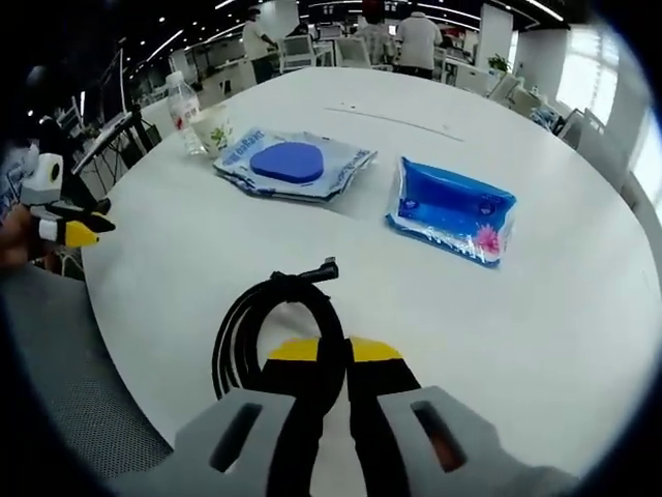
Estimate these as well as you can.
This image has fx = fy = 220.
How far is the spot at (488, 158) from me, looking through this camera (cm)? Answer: The depth is 28.5 centimetres.
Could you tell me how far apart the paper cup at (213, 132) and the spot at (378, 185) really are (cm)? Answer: 26.2 centimetres or so.
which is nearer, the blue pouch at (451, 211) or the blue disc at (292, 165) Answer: Should be the blue pouch.
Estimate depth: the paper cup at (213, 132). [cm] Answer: 26.9 centimetres, roughly.
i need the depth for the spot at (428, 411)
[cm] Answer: Roughly 4.7 centimetres.
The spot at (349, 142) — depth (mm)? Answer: Looks like 305 millimetres.
